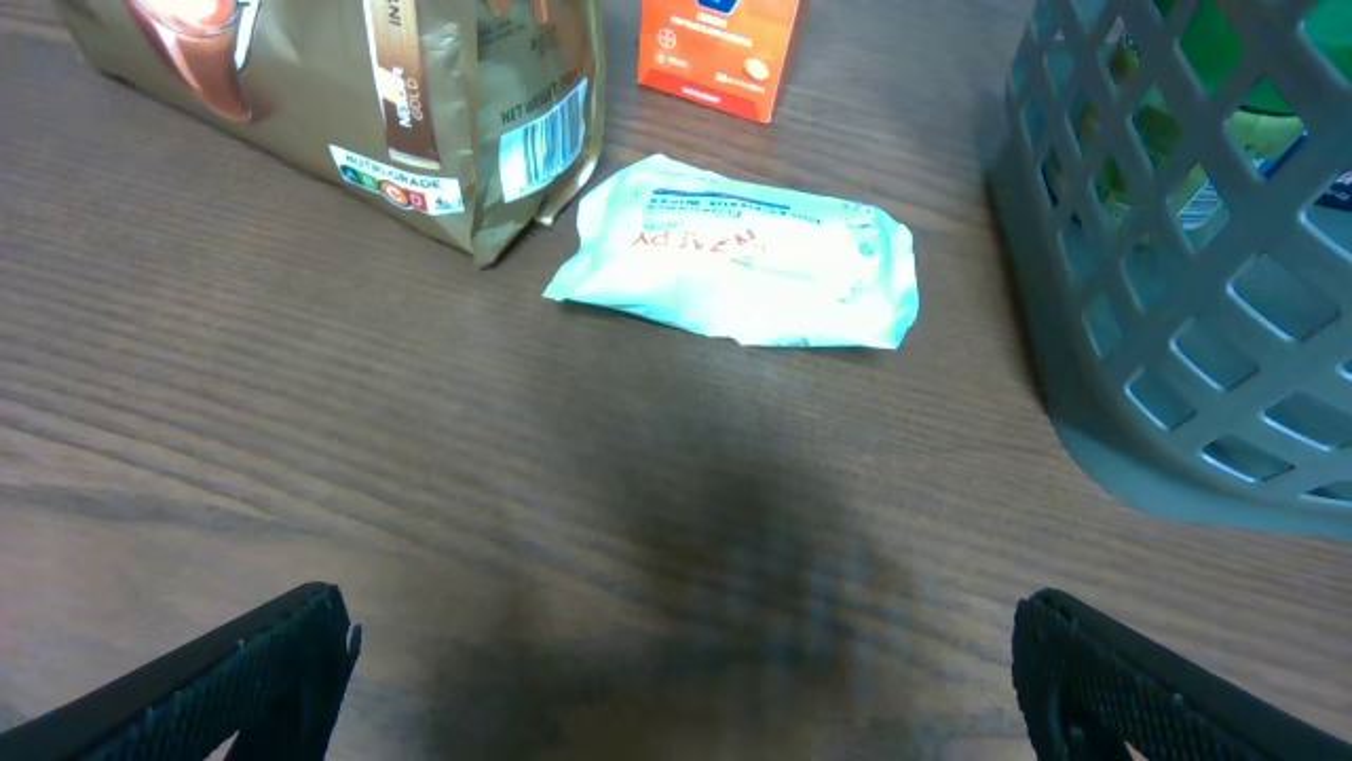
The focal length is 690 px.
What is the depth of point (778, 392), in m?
0.241
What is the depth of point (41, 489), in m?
0.192
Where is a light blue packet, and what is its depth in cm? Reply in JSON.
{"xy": [763, 265], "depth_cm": 23.4}
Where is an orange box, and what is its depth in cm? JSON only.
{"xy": [715, 45], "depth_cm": 30.2}
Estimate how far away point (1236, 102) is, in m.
0.153
